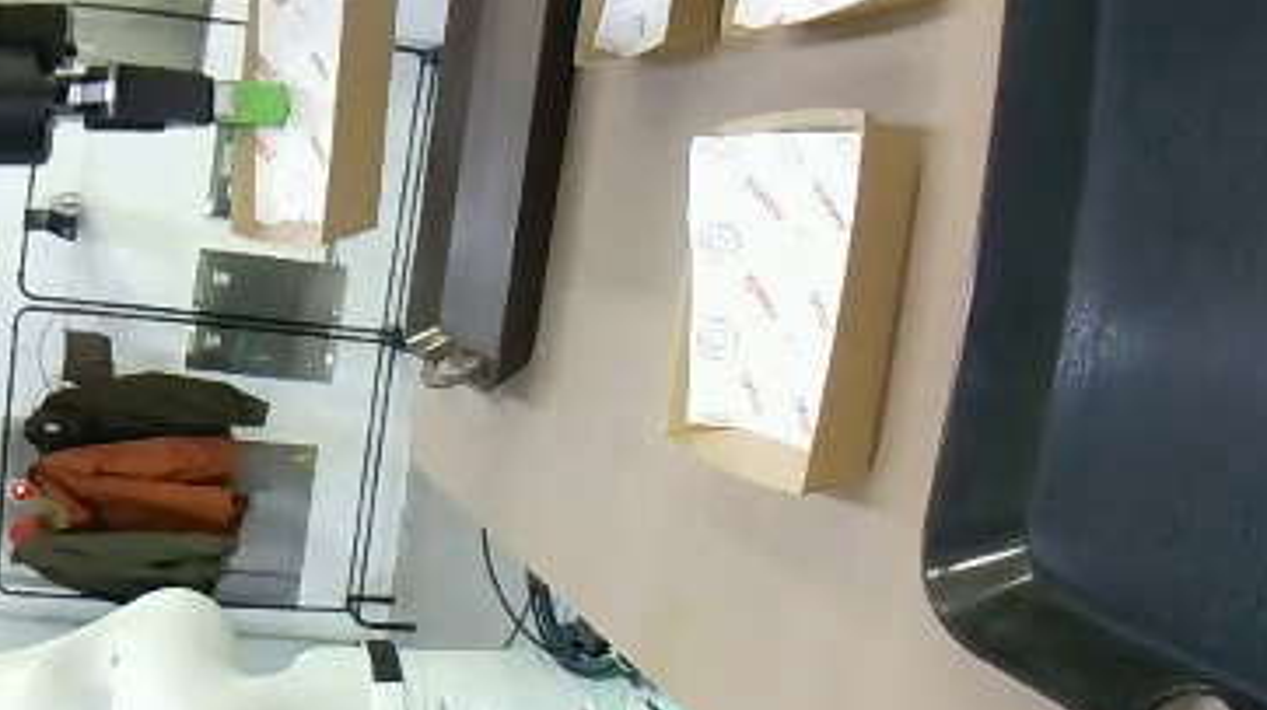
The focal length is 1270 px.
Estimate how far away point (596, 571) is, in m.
0.718
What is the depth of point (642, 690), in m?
0.951
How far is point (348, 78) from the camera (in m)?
0.572
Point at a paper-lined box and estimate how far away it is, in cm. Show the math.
Position in the image: (799, 194)
Opposite edges: (777, 487), (806, 114)
Span in the image = √((806 - 777)² + (487 - 114)²) = 374 px
Actual span ≈ 15.3 cm
Depth = focal length × actual span / span in the image = 1270 × 15.3 / 374 = 52.0 cm
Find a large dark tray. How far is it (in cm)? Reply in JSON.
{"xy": [1251, 470], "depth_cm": 28.1}
